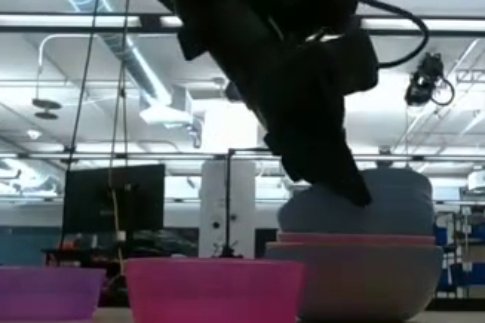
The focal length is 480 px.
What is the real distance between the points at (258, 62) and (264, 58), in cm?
0.6
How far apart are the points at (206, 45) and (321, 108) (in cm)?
13.4
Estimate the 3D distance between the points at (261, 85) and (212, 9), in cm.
13.3
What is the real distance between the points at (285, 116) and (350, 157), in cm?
5.9
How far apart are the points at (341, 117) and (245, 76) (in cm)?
9.0
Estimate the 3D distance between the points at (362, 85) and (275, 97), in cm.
13.8
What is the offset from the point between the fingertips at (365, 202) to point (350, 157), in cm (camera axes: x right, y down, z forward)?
-1.4, -3.3, -2.0
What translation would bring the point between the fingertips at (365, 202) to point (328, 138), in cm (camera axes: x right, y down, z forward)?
-3.1, -4.8, -1.6
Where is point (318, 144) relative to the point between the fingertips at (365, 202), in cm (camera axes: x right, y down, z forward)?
-3.9, -4.4, -1.6
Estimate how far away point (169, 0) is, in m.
0.439
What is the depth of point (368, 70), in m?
0.400
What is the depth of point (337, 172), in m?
0.373
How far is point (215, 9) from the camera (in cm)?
40.2
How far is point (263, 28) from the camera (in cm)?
40.1
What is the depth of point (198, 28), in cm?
41.0
